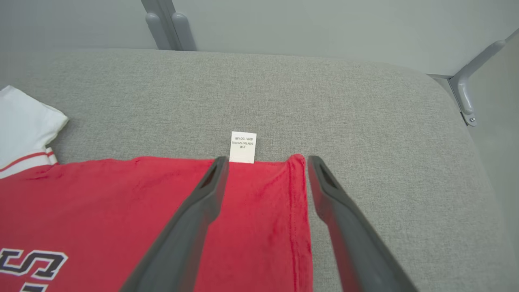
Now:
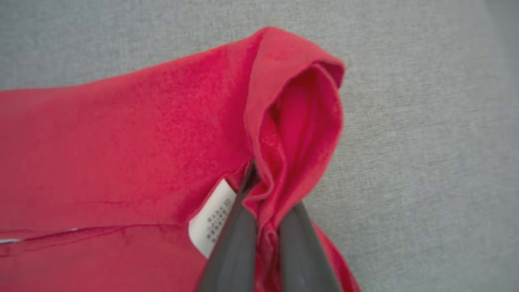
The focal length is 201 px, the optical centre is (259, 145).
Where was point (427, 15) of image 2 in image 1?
[450, 199]
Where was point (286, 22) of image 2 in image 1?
[363, 192]
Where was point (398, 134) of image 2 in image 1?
[430, 283]
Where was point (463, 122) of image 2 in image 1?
[473, 280]
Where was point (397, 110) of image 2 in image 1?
[430, 265]
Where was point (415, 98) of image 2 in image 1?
[441, 258]
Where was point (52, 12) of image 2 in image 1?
[226, 155]
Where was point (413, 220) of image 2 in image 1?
out of view
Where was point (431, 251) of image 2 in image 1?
out of view
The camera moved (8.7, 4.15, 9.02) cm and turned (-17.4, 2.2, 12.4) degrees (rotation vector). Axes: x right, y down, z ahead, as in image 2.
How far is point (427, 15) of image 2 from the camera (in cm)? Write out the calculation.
In image 1: (450, 199)
Lens distortion: too large to triangulate
Depth by eye ≈ 14.3 cm
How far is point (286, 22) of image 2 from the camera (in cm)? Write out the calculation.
In image 1: (363, 192)
Lens distortion: small
Corrected for the turn = (363, 192) rotated by (17.4, -2.2, -12.4) degrees = (354, 108)
Parallax in y = 108 - 22 = 86 px
Pixels from centre = 108 - 145 = -37 px
Depth = (focal length × move down - pixels from centre × move ahead) / parallax = (201 × 4.15 - (-37) × 9.02) / 86 = (834.15 - (-333.74)) / 86 = 1167.89 / 86 = 13.6 cm
